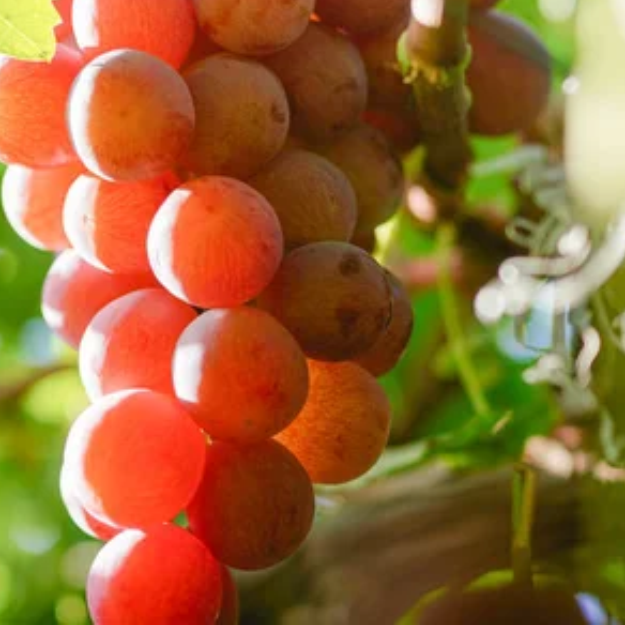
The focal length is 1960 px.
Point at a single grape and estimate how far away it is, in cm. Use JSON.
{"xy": [135, 459], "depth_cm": 31.5}
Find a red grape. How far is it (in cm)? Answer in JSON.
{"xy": [240, 375], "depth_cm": 31.3}
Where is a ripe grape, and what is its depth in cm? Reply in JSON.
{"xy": [215, 242], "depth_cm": 31.9}
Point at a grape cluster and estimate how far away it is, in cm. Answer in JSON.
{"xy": [219, 212], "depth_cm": 32.2}
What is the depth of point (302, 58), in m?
0.348
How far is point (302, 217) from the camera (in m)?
0.335
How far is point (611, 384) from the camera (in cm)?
39.8
